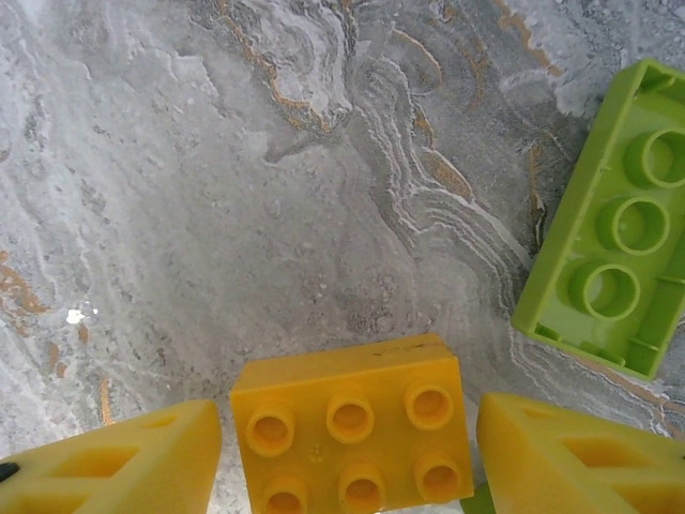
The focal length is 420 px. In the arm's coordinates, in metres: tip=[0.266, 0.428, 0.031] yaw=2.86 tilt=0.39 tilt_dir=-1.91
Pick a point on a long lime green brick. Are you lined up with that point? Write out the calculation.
Long lime green brick: pixel (603, 299)
Spot straight below the gripper: (348, 415)
Offset right in the image: about 0.060 m
Offset up in the image: about 0.025 m
Image right, in the arm's axes = (cos(yaw), sin(yaw)) = (cos(2.86), sin(2.86)) = (-0.961, 0.278)
Image up, in the arm's axes = (-sin(yaw), cos(yaw)) = (-0.278, -0.961)
Move = offset right * image right + offset up * image up = 0.060 * (-0.961, 0.278) + 0.025 * (-0.278, -0.961) = (-0.065, -0.007) m
New position = tip + move = (0.266, 0.428) + (-0.065, -0.007) = (0.201, 0.421) m
Length of the move = sqrt((-0.065)^2 + (-0.007)^2) = 0.065 m
Lined up (within 0.02 m)? 0.065 >= 0.02, so no
